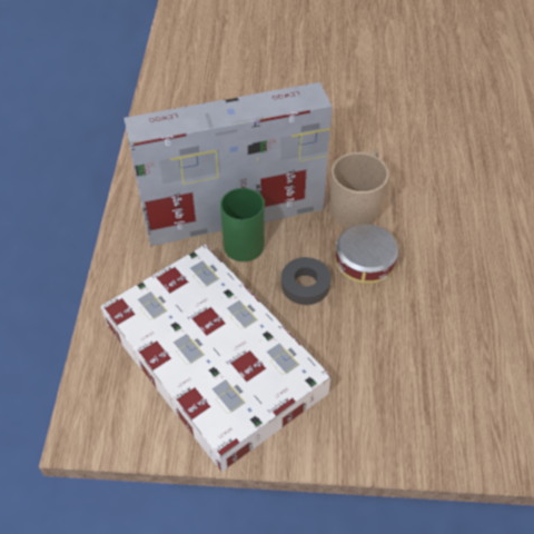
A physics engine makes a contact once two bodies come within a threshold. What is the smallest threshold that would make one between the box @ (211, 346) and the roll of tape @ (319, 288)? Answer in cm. 5
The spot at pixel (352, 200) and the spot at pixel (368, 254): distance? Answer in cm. 8
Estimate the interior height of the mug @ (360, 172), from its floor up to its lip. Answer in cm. 8
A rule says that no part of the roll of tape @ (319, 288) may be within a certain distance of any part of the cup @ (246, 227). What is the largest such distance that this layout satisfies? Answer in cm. 5
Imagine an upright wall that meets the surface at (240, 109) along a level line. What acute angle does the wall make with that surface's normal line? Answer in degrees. 0
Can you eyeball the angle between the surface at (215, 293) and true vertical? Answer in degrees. 90
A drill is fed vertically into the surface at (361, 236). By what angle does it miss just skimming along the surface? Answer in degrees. 90
